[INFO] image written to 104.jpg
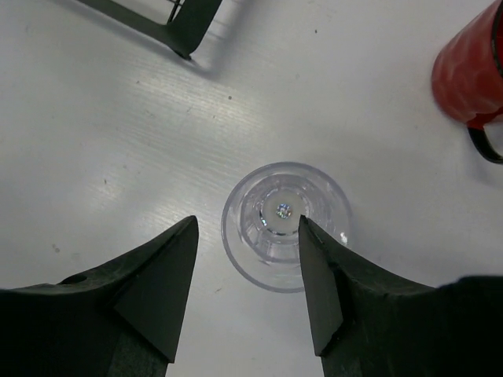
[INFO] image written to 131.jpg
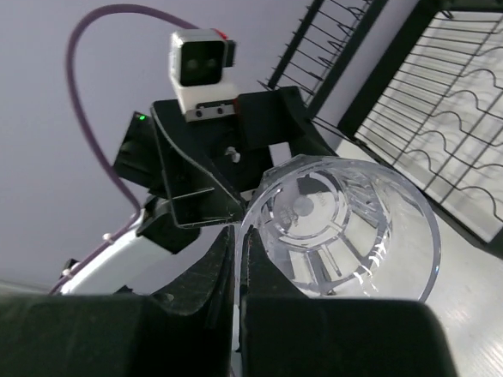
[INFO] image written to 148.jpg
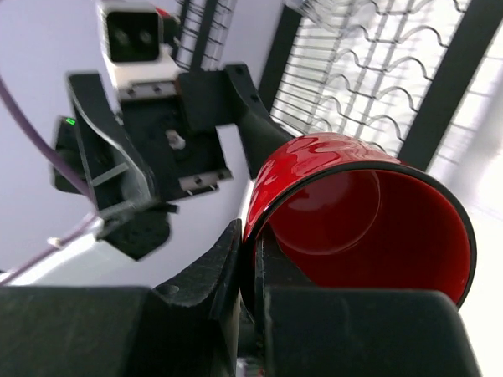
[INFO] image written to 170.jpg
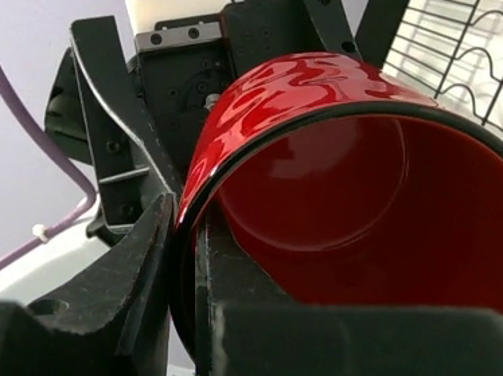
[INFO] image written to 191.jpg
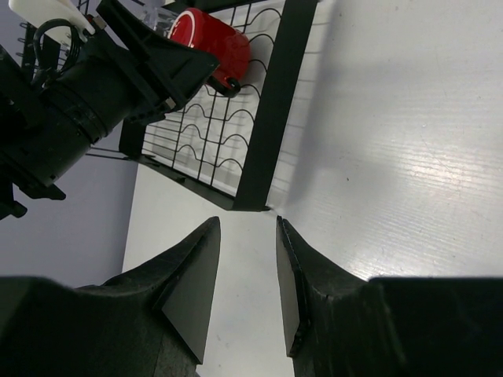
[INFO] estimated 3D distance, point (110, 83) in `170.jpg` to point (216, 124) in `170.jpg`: 0.09 m.
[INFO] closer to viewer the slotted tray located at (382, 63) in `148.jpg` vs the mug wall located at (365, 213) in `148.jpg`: The mug wall.
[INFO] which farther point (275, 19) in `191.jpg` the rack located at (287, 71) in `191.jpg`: Point (275, 19) in `191.jpg`.
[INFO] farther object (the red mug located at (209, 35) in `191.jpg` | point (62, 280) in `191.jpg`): Point (62, 280) in `191.jpg`.
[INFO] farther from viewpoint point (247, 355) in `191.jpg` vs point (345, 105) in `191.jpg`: Point (247, 355) in `191.jpg`.
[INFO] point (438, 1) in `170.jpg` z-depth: 0.58 m.
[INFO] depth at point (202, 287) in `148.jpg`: 0.08 m.
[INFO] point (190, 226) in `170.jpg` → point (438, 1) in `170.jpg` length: 0.55 m.
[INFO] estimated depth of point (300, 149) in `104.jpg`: 0.28 m.
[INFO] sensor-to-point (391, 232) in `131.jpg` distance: 0.18 m.
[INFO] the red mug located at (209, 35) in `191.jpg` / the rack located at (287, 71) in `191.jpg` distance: 0.12 m.
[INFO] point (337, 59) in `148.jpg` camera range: 0.50 m.
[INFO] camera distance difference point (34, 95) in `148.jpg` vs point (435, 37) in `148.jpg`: 0.24 m.
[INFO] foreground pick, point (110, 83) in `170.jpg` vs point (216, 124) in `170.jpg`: Point (216, 124) in `170.jpg`.
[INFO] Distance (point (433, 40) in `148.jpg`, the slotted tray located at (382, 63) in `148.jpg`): 0.07 m.
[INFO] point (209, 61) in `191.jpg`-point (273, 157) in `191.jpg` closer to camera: Point (209, 61) in `191.jpg`.
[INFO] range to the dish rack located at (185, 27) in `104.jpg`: 0.22 m.
